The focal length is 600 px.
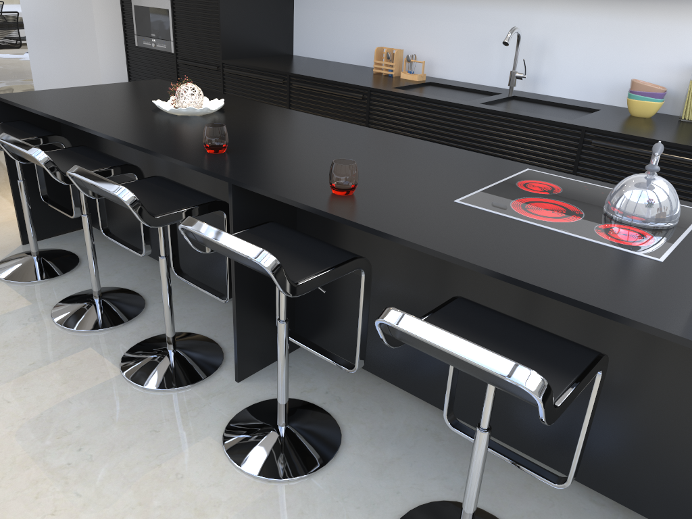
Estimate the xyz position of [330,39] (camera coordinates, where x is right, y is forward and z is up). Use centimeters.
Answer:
(-13, 508, 186)

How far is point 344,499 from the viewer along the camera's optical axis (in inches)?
74.9

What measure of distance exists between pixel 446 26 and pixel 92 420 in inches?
141

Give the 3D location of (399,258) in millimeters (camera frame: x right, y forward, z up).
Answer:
(186, 2099, 4)

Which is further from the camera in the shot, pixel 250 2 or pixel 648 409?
pixel 250 2

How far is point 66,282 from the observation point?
3.10m

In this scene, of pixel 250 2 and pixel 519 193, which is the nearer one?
pixel 519 193

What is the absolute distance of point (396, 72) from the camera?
14.7 feet

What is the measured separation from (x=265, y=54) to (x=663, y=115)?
124 inches

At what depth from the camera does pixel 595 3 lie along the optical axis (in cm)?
369

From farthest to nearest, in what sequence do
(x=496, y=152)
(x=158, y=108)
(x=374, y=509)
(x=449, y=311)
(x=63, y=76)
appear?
(x=63, y=76)
(x=496, y=152)
(x=158, y=108)
(x=374, y=509)
(x=449, y=311)

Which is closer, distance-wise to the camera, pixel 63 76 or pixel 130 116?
pixel 130 116

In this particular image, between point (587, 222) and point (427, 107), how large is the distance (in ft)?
6.90

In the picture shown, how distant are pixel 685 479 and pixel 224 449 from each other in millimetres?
1417

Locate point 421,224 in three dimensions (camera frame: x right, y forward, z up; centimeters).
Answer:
(22, 175, 10)

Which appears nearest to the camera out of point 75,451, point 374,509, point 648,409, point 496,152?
point 648,409

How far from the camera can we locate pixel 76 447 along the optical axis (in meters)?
2.05

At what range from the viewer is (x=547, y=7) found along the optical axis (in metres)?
3.87

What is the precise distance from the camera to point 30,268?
314 centimetres

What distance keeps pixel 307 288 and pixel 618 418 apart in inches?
38.5

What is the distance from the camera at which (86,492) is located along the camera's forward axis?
1.88 m

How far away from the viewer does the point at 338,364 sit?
6.75 feet

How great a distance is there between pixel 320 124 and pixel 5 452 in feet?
6.11
